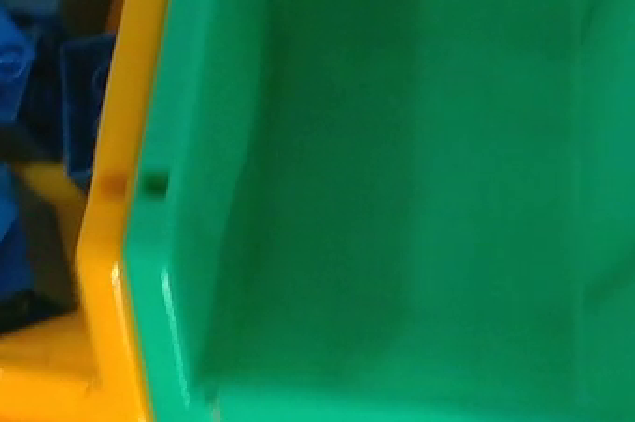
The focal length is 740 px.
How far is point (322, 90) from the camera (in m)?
0.242
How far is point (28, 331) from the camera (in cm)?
22.6
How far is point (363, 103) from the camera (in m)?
0.239
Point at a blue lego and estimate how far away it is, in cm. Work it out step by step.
Position in the image: (86, 56)
Edges: (66, 169), (89, 38)
Span in pixels = √((89 − 66)² + (169 − 38)²) = 133 px
Actual span ≈ 4.2 cm
Distance from the camera = focal length × actual span / span in pixels = 740 × 4.2 / 133 = 23.4 cm
